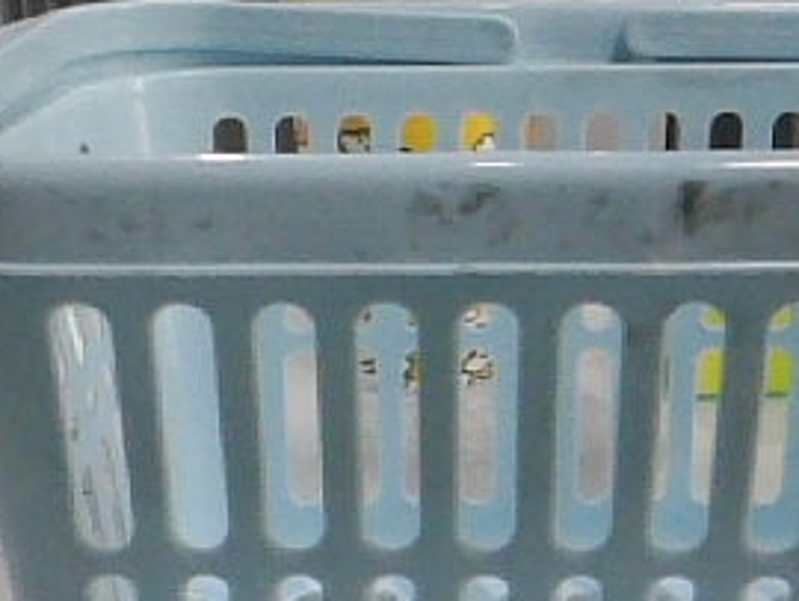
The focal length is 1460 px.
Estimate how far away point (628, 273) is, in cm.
26.4
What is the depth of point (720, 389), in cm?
27.3
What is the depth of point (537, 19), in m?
0.45
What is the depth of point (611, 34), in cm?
44.6
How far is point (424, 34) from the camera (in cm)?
44.2
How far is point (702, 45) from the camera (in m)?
0.44
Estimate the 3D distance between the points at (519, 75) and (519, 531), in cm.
20.5
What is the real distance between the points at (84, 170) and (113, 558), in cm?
8.6
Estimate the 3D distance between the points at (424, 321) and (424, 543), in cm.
4.7
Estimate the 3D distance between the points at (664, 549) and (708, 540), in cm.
0.9
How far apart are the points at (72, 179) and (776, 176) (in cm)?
11.5
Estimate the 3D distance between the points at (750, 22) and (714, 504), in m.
0.21
